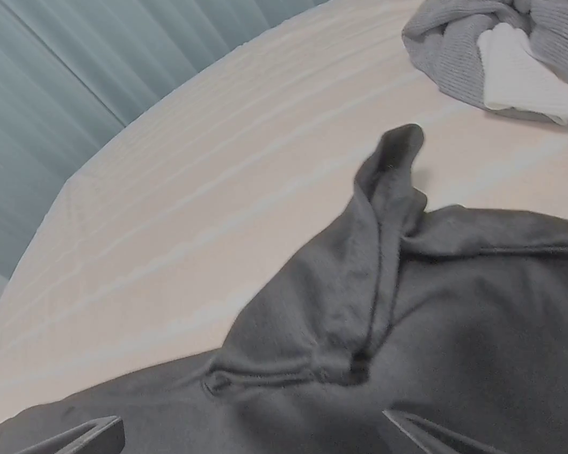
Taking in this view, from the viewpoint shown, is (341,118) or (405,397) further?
(341,118)

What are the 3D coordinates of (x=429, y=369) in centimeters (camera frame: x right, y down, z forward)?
(5.9, 5.3, 9.5)

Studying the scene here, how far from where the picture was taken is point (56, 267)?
1.304ft

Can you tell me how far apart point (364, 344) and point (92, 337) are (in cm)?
24.8

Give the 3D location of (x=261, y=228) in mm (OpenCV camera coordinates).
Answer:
(-16, 1, 205)

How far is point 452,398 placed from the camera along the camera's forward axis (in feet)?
0.267

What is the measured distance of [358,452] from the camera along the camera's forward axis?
0.080m

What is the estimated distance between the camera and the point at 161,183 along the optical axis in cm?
36.3

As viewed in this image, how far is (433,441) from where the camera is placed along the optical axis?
59 millimetres

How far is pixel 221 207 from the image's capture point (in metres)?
0.248

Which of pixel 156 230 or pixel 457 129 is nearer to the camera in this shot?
pixel 457 129

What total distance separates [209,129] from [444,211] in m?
0.365

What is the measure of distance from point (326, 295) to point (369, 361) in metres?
0.036

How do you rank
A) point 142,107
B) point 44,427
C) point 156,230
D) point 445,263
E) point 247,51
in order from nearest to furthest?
point 445,263
point 44,427
point 156,230
point 247,51
point 142,107

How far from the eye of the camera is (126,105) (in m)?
1.143

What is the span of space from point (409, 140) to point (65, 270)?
475 millimetres

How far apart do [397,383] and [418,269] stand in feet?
0.169

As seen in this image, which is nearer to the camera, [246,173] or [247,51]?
[246,173]

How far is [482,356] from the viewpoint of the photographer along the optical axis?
0.291 feet

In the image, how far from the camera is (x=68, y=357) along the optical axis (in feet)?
0.690

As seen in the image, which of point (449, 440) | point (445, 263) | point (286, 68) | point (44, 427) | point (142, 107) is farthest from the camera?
point (142, 107)

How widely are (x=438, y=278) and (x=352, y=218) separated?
4.9cm

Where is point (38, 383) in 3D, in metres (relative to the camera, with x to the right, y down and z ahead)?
(-0.279, 0.169, 0.208)
